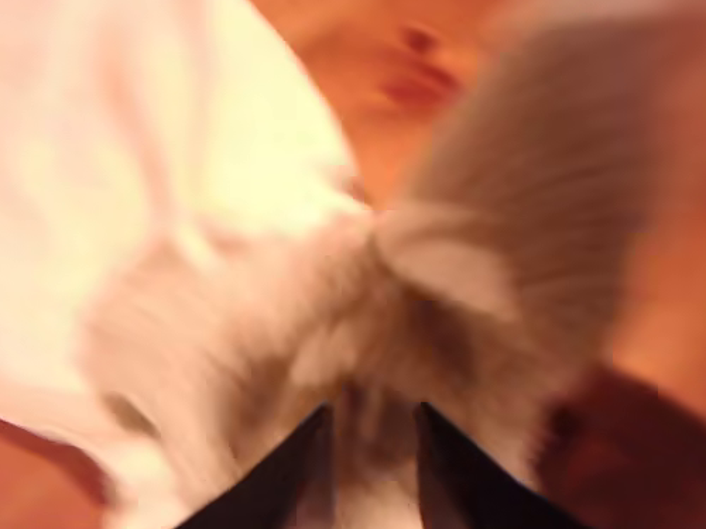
Is distance camera to the towel near <103, 222> smaller than 20 centimeters? (Y/N)
=> N
Let me know whether pixel <590, 446> is farther from the camera than 61 centimeters. (Y/N)
=> N
Pixel <61, 526> and pixel <291, 239>: which is further from the camera?
=> pixel <291, 239>
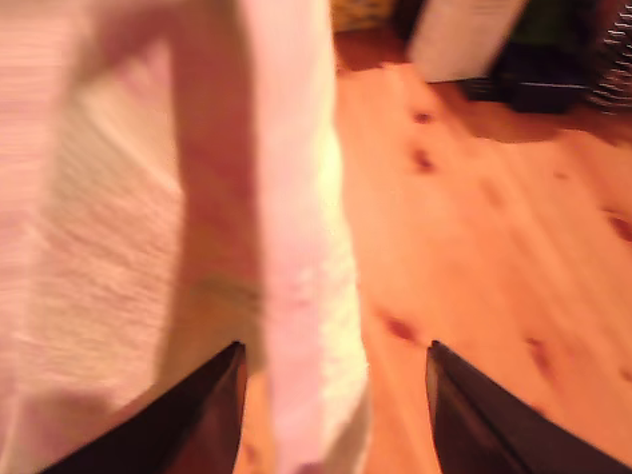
Is distance camera to pixel <146, 470> smaller than 10 centimeters? (Y/N)
=> Y
Let me know whether pixel <472, 83> is farther from the camera than 200 centimeters. (Y/N)
=> N
Pixel <11, 68> and pixel <475, 126>: which is further from the camera?
=> pixel <475, 126>
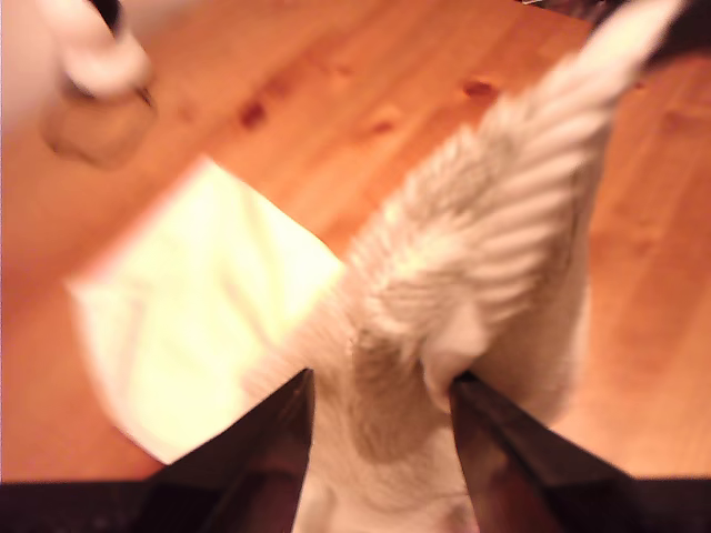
Is distance camera to pixel <638, 222> smaller than 70 centimeters? (Y/N)
=> Y
Let me know whether the towel near <200, 317> is farther from the camera than 22 centimeters. (Y/N)
=> Y
Pixel <306, 27> and pixel <240, 328>: which is further from the camera?
=> pixel <306, 27>
